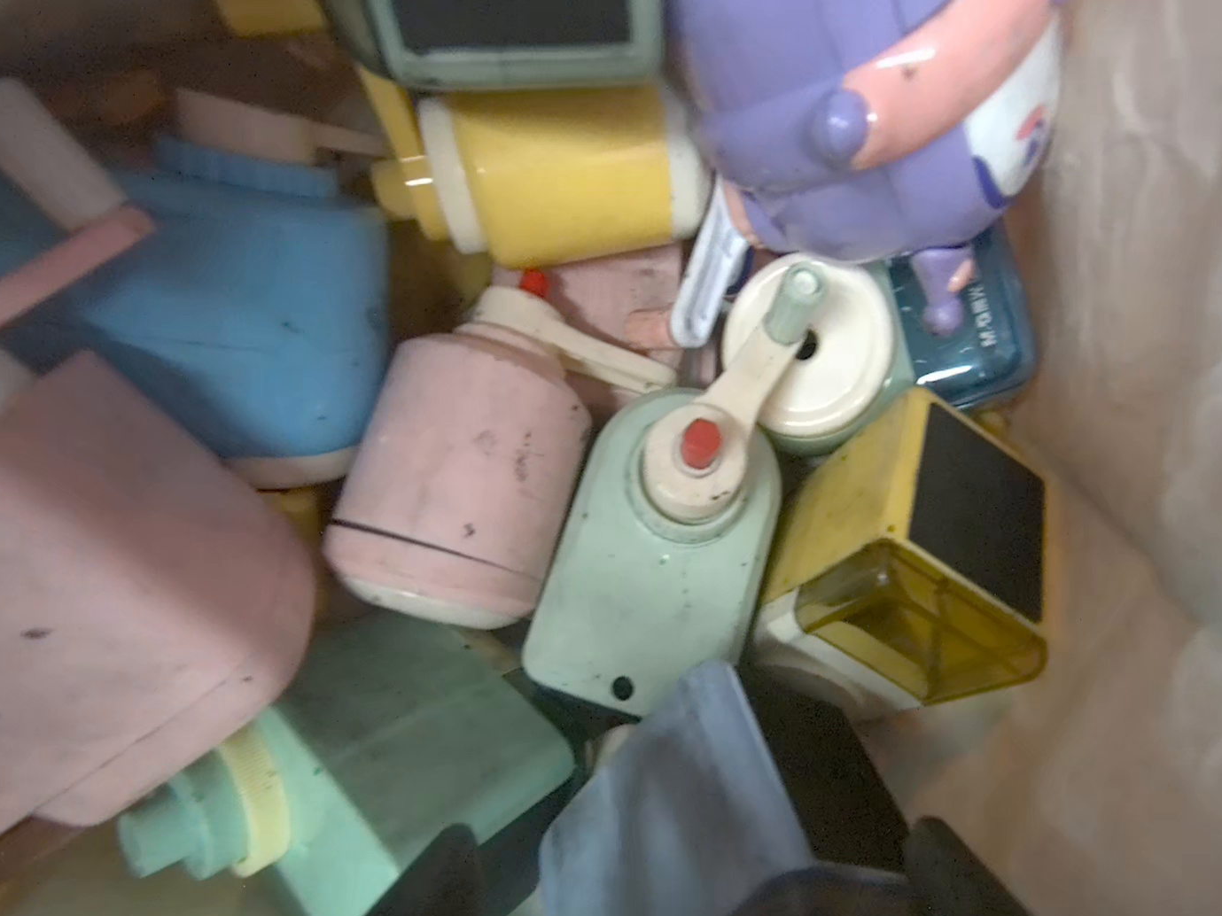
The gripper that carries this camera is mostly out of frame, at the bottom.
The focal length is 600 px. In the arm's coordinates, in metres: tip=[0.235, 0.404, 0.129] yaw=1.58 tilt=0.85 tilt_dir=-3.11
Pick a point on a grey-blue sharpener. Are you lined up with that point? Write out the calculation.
Grey-blue sharpener: pixel (660, 793)
Going straight down, the gripper lands at: (695, 853)
Offset right in the image ≈ -0.008 m
Offset up in the image ≈ 0.009 m
Image right, in the arm's axes = (cos(yaw), sin(yaw)) = (cos(1.58), sin(1.58)) = (-0.009, 1.000)
Image up, in the arm's axes = (-sin(yaw), cos(yaw)) = (-1.000, -0.009)
Move = offset right * image right + offset up * image up = -0.008 * (-0.009, 1.000) + 0.009 * (-1.000, -0.009) = (-0.009, -0.008) m
Goal = tip + move = (0.235, 0.404) + (-0.009, -0.008) = (0.226, 0.396) m
Distance to move = sqrt((-0.009)^2 + (-0.008)^2) = 0.012 m
Lined up (within 0.02 m)? 0.012 < 0.02, so yes
